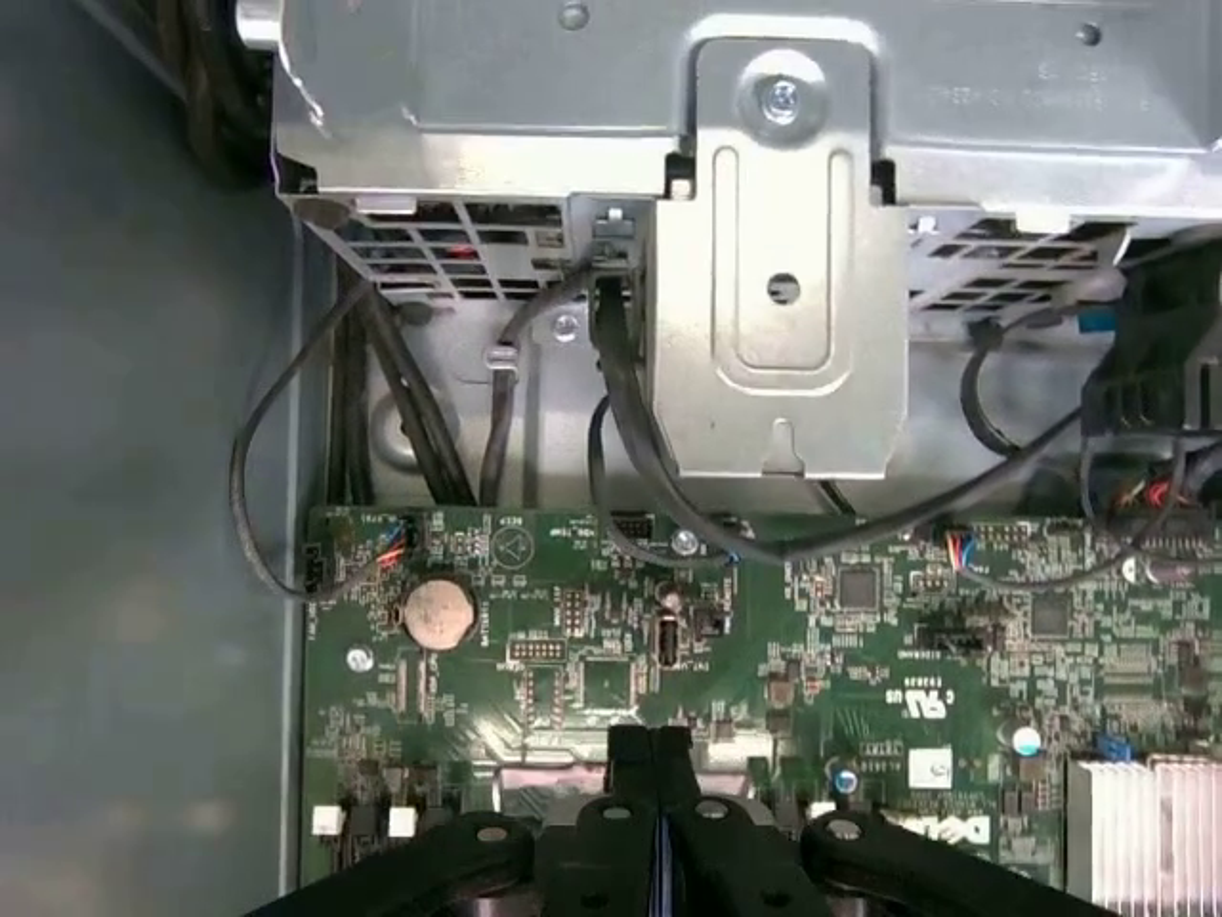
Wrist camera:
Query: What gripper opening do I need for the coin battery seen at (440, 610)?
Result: About 2.0 cm.
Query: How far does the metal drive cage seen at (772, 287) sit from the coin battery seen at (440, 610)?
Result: About 12.9 cm.
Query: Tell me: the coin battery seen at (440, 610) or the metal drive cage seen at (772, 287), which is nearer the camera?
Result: The metal drive cage.
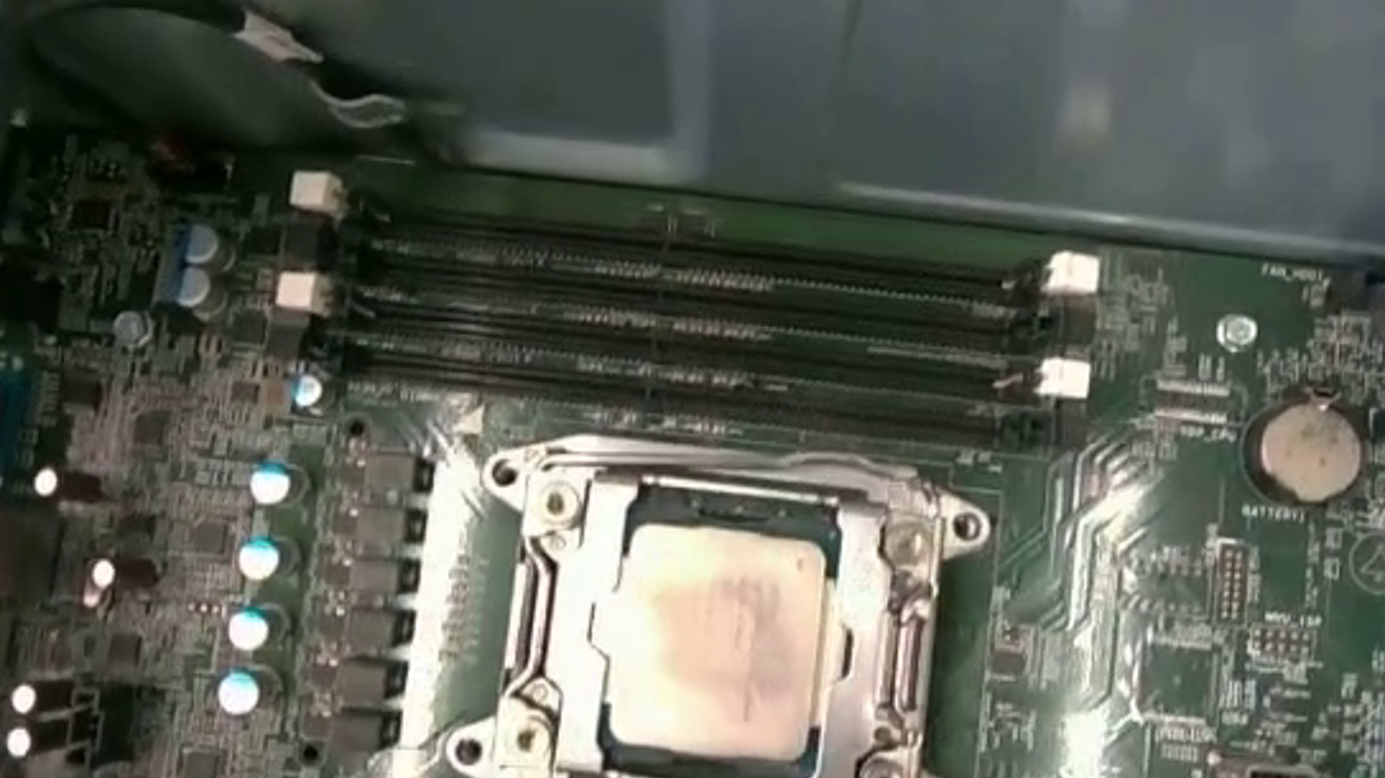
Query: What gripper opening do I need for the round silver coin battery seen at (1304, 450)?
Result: About 2.1 cm.
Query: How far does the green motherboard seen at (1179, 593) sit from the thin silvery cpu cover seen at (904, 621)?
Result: About 5.7 cm.
